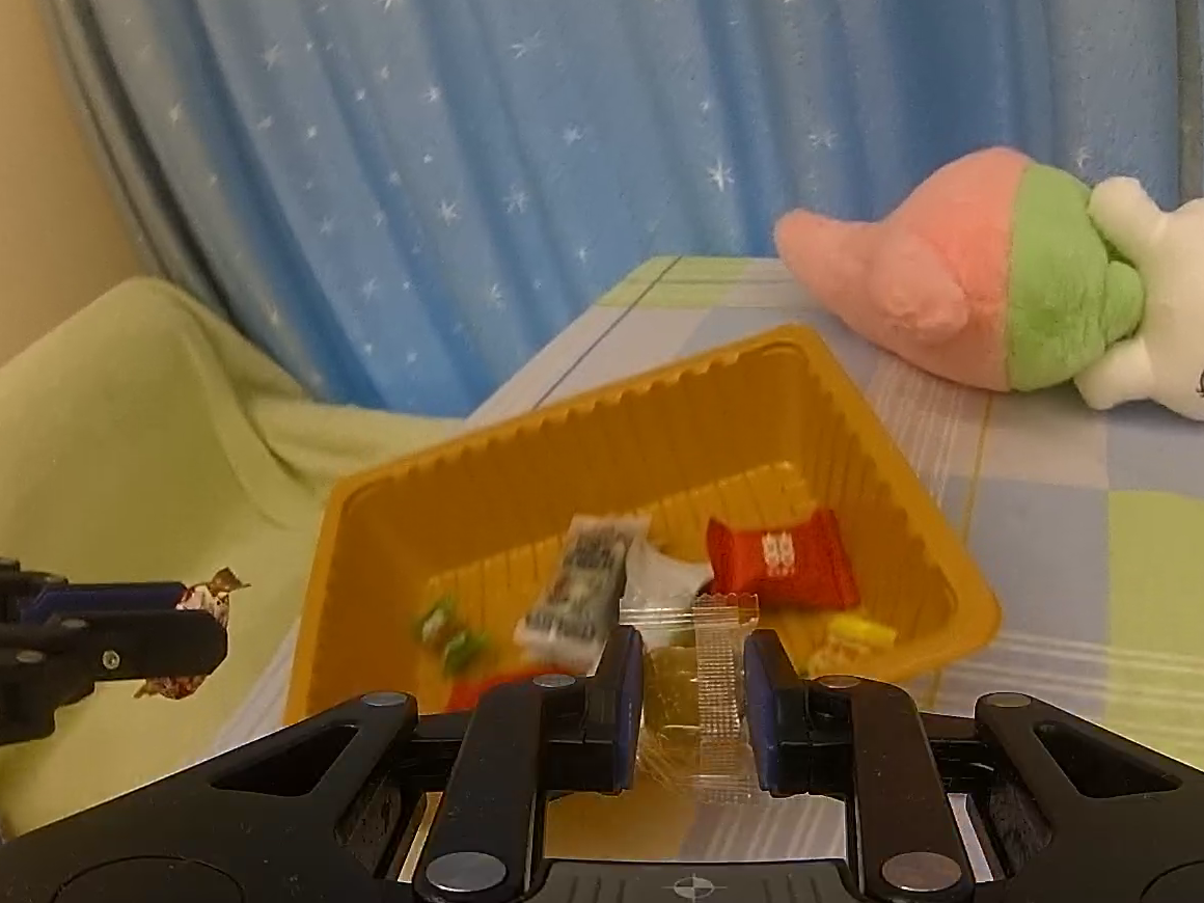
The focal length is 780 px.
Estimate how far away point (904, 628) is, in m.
0.293
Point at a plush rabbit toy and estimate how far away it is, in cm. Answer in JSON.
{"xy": [1008, 275], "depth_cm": 35.9}
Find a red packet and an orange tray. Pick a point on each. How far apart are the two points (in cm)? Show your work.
Red packet: at (789, 566), depth ≈ 32.8 cm
Orange tray: at (760, 430), depth ≈ 40.6 cm
Offset in the image plane ≈ 6.1 cm
Depth offset = 40.6 − 32.8 = 7.8 cm
Total distance = √(offset in the image plane² + depth offset²) = √(6.1² + 7.8²) = 9.9 cm
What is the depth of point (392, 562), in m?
0.398
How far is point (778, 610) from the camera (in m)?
0.341
